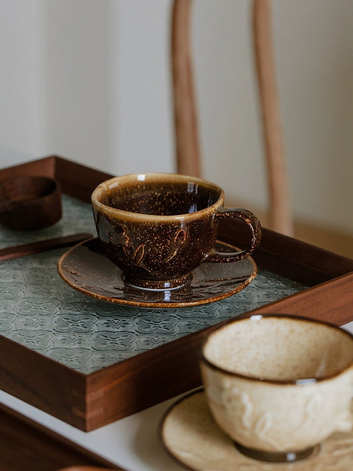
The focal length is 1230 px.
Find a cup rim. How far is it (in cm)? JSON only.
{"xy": [157, 217], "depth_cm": 86.2}
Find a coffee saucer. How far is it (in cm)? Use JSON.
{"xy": [117, 291], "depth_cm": 89.1}
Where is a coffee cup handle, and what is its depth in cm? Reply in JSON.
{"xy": [252, 227], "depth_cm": 89.1}
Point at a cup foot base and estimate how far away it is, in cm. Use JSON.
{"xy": [277, 454], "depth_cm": 72.3}
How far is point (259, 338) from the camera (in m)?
0.769
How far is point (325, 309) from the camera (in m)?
0.894
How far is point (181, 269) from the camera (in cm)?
89.4
